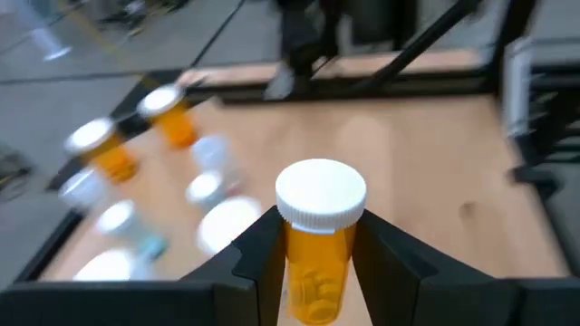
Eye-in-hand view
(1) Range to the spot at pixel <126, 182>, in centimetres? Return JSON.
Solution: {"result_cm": 35.7}
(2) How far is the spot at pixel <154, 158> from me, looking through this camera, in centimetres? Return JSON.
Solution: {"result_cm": 37.7}
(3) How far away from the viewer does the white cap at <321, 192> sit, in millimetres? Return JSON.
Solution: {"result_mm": 86}
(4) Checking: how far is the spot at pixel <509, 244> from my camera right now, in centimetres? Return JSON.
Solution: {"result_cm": 36.4}
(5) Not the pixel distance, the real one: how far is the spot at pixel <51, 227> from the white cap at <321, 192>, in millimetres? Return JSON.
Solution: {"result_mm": 2230}
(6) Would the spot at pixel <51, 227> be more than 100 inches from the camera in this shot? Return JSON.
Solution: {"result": false}
